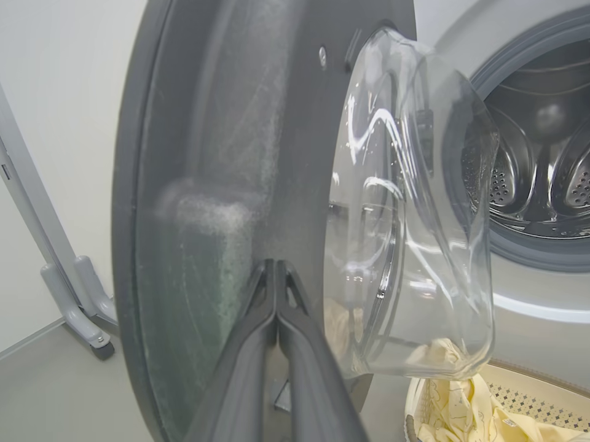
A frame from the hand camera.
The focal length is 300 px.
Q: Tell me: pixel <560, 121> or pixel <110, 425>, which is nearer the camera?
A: pixel <110, 425>
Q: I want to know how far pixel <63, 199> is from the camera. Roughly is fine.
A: around 28 inches
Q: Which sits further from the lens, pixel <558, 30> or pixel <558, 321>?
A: pixel <558, 321>
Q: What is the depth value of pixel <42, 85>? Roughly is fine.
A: around 23 inches
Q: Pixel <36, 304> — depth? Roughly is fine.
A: around 31 inches
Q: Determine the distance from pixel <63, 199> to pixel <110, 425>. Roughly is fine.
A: around 22 inches
